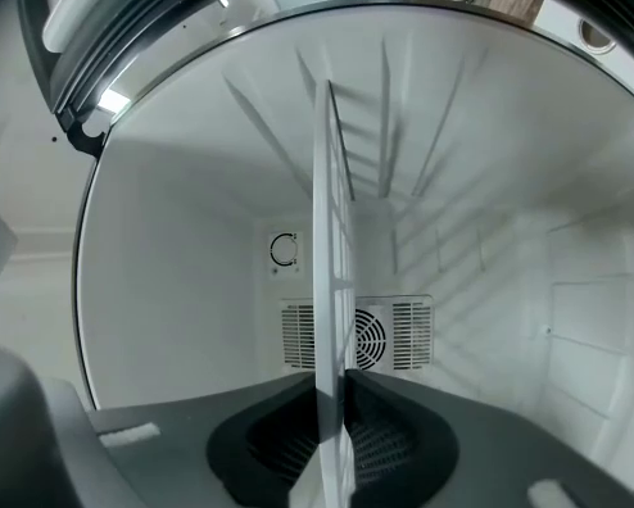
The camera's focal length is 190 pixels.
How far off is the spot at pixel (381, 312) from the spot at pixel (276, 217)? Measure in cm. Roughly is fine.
Roughly 19 cm

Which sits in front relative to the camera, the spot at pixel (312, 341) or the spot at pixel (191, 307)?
The spot at pixel (191, 307)

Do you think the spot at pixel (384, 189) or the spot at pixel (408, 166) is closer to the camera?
The spot at pixel (408, 166)

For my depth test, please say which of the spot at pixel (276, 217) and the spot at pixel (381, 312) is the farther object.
The spot at pixel (276, 217)

